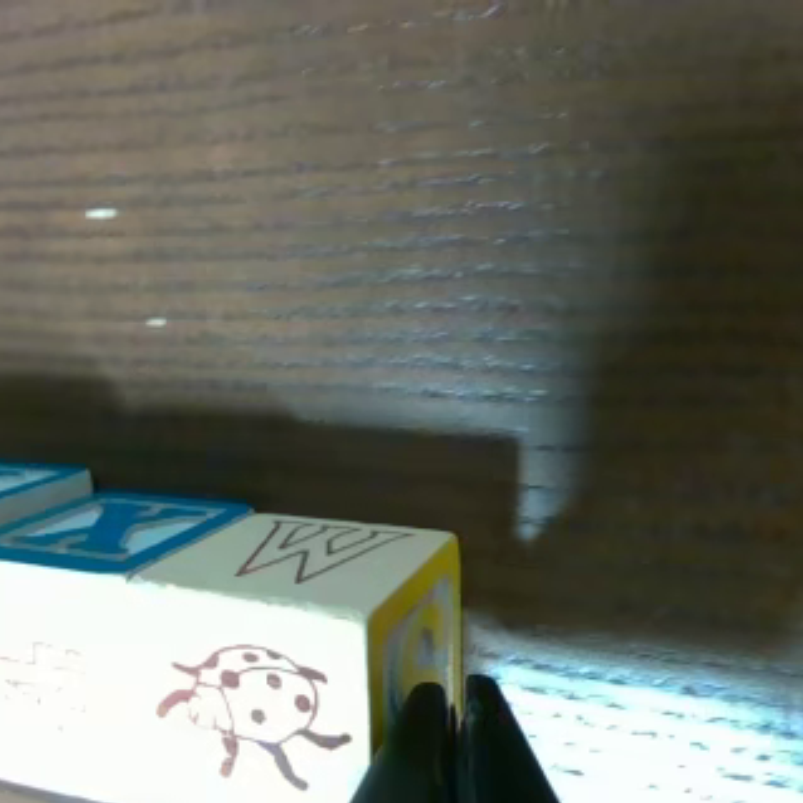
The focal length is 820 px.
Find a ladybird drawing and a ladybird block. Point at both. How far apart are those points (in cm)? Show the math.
Ladybird drawing: pixel (250, 701), depth ≈ 8.3 cm
Ladybird block: pixel (293, 628), depth ≈ 8.1 cm
Difference in the image plane ≈ 0.9 cm
Depth difference = 8.3 − 8.1 = 0.2 cm
Distance = √(difference in the image plane² + depth difference²) = √(0.9² + 0.2²) = 0.9 cm
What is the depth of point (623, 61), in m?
0.090
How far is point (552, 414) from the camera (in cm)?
10.1
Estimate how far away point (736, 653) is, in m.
0.099
